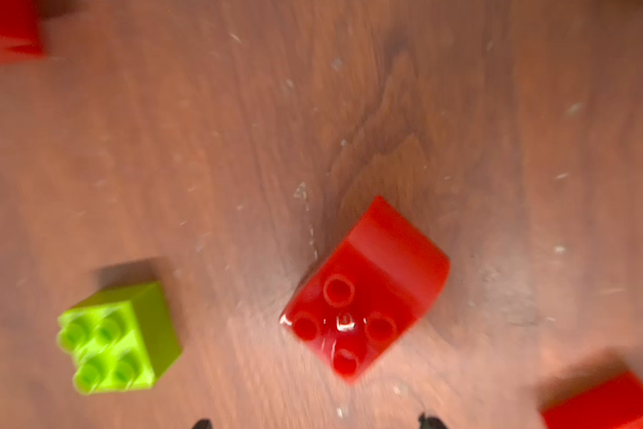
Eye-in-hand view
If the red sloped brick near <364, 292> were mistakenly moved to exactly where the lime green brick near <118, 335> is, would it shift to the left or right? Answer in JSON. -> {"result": "left"}
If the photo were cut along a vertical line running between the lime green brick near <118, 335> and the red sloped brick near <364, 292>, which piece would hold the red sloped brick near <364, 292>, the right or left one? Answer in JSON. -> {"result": "right"}
